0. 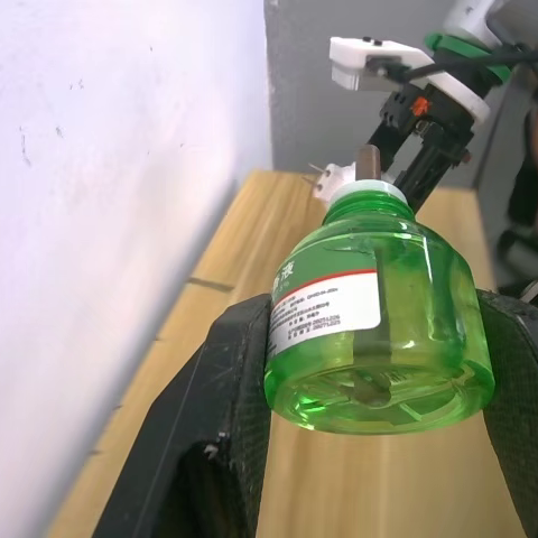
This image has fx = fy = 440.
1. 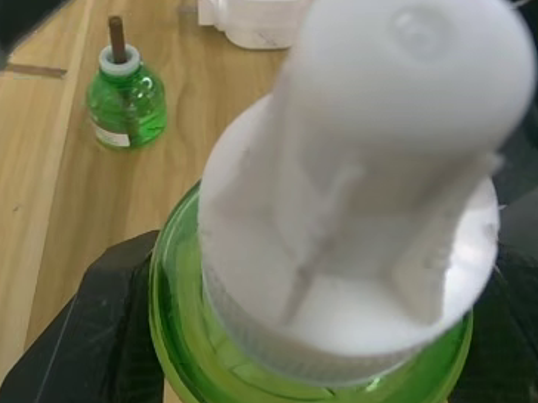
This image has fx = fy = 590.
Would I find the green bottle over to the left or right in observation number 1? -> left
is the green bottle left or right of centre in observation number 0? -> right
